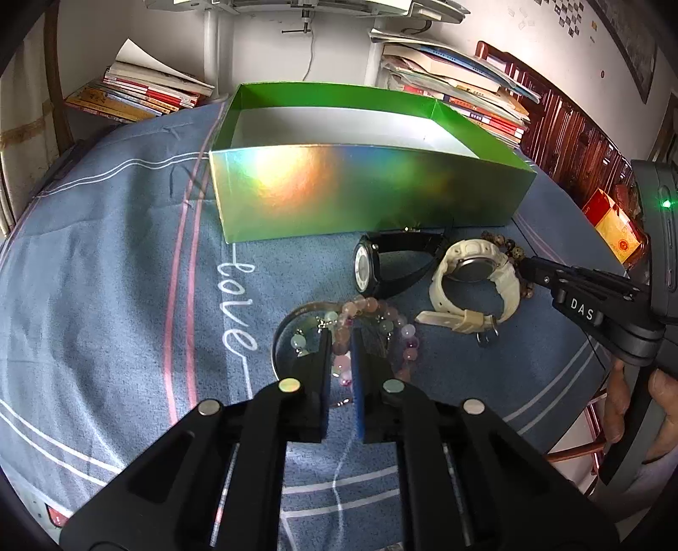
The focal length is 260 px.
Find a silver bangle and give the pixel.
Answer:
[277,334]

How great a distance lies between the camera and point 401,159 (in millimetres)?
151

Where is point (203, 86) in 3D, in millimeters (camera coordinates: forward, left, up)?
(342, 248, 335)

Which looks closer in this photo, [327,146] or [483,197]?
[327,146]

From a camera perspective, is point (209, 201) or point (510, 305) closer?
point (510, 305)

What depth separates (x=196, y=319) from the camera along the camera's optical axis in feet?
0.450

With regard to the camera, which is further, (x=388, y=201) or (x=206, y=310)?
(x=388, y=201)

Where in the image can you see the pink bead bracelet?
[373,307]

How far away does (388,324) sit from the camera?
0.143m

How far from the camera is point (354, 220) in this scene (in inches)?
7.33

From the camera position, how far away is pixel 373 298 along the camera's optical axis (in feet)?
0.476

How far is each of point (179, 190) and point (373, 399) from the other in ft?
0.802

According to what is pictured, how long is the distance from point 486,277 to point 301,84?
288 mm

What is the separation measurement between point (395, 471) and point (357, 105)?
0.371m

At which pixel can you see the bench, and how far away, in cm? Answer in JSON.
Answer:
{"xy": [127, 276], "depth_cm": 14.4}

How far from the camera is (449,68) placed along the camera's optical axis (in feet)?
1.010

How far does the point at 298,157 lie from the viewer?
0.442 feet

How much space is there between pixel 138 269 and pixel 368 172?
17.5 centimetres

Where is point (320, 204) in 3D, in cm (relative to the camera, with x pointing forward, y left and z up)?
(16.7, 1.1, 4.2)

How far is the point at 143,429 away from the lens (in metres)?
0.088
